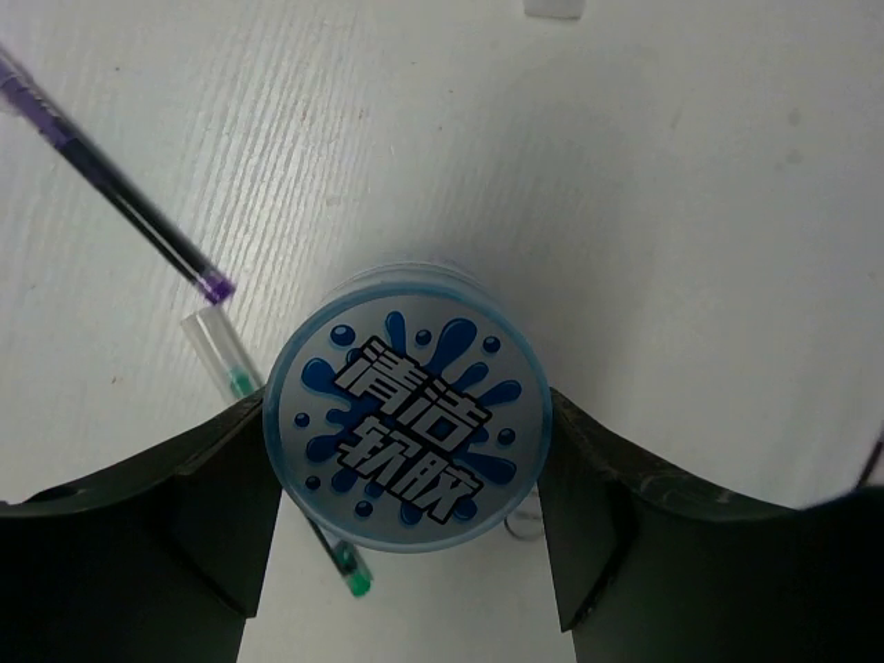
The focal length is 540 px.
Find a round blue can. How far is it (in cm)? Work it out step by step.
Location: (409, 408)
Edges: (308, 515), (505, 319)
Size in pixels = sqrt((505 - 308)**2 + (515 - 319)**2) = 278 px
Real size ~ 6.2 cm
Distance = focal length * real size / size in pixels = 540 * 6.2 / 278 = 12.0 cm
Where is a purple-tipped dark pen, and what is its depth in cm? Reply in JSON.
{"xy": [90, 162], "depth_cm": 19.6}
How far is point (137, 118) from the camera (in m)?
0.20
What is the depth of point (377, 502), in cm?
12.2
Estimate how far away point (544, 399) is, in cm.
11.8
